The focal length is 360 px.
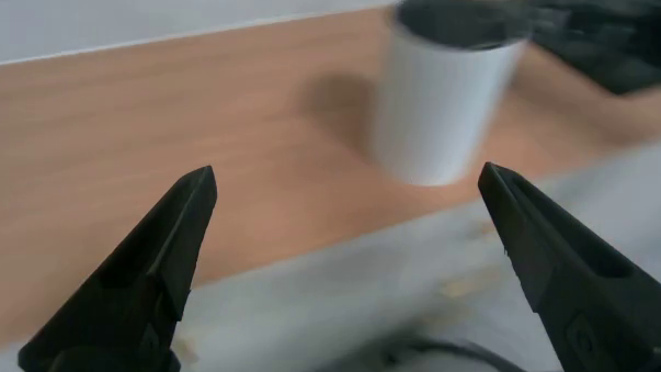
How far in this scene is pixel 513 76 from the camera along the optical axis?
71.1 centimetres

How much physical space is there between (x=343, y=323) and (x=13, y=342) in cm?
60.1

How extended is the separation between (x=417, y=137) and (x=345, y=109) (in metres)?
0.20

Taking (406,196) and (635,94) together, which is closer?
(406,196)

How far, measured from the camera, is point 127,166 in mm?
514

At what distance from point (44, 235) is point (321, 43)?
605mm

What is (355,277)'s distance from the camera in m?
0.60

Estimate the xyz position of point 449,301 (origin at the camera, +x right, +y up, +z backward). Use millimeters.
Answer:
(302, -290, -891)

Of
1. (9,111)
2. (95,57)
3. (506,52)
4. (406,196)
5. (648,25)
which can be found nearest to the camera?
(506,52)

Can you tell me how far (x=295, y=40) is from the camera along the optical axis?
2.558ft

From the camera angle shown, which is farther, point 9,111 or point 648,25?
point 648,25

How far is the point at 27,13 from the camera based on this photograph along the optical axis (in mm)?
653

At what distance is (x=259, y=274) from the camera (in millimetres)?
418

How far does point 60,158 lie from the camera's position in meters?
0.52

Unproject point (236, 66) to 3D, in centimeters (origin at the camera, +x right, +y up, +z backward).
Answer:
(-18.5, 23.5, -70.0)

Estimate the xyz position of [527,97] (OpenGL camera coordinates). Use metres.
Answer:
(0.369, 0.166, -0.667)

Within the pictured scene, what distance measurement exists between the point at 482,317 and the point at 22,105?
1156mm

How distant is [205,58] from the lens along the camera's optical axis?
716mm

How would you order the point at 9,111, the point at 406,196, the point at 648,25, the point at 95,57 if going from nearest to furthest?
the point at 406,196, the point at 9,111, the point at 95,57, the point at 648,25

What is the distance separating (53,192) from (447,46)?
1.763ft

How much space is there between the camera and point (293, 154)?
1.772 feet

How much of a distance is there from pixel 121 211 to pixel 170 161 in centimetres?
10.1

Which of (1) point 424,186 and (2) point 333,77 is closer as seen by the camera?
(1) point 424,186
